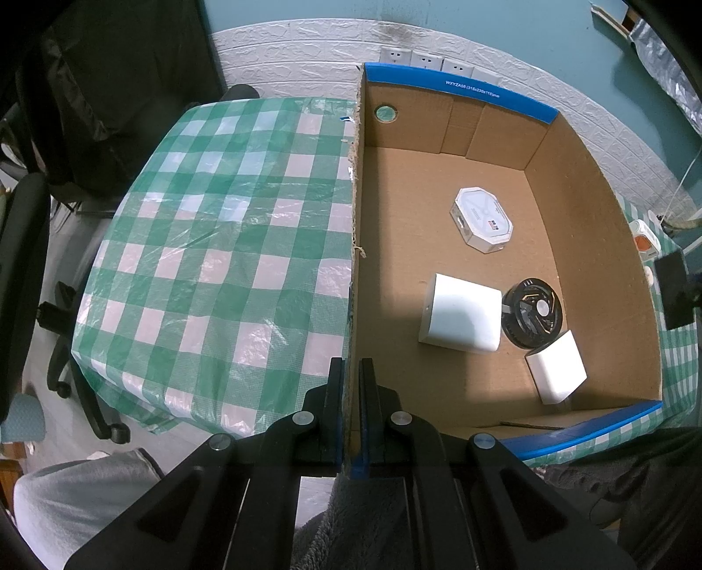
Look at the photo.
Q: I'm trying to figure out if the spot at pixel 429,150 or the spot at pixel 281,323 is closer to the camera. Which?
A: spot at pixel 281,323
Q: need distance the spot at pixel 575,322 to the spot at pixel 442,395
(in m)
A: 0.161
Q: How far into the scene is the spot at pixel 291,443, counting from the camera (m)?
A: 0.070
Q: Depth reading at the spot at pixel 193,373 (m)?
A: 0.197
